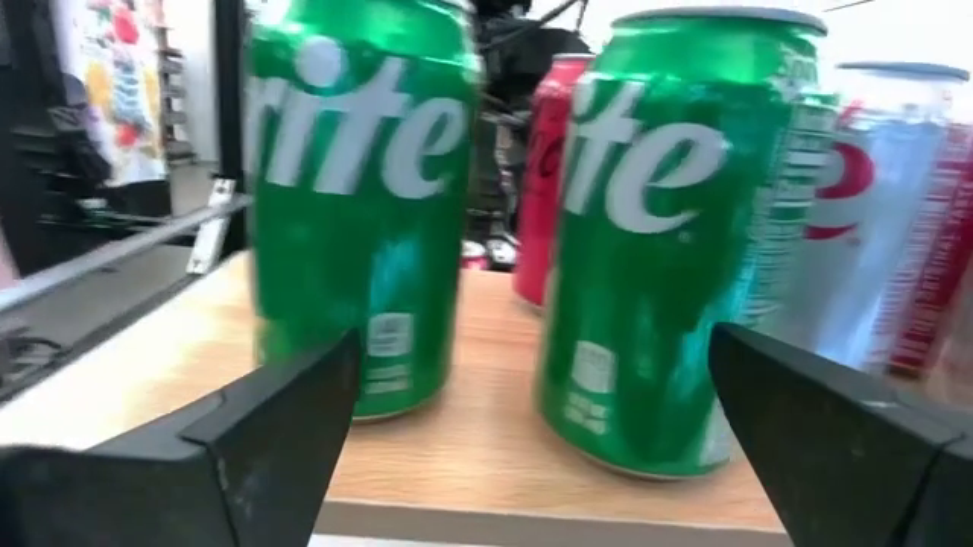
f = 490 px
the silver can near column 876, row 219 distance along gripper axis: 5 centimetres.
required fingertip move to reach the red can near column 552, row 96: Right by 2 centimetres, up by 5 centimetres, forward by 15 centimetres.
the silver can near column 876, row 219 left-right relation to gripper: Right.
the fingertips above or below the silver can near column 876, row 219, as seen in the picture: Below.
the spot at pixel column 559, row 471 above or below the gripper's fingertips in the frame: Below.
